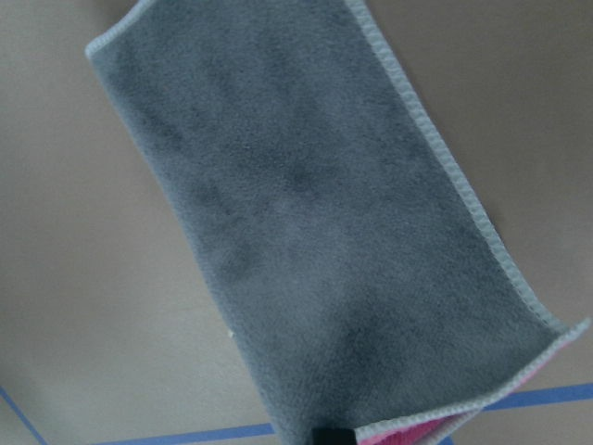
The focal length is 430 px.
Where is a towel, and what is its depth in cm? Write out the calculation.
Pixel: (372, 294)
Edge pixels: (206, 281), (431, 121)
Span in the image = √((431 - 206)² + (281 - 121)²) = 276 px
Real span ≈ 13.3 cm
Depth = focal length × real span / span in the image = 430 × 13.3 / 276 = 20.7 cm
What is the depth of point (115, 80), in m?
0.229
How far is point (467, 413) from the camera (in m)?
0.193
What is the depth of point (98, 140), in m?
0.248
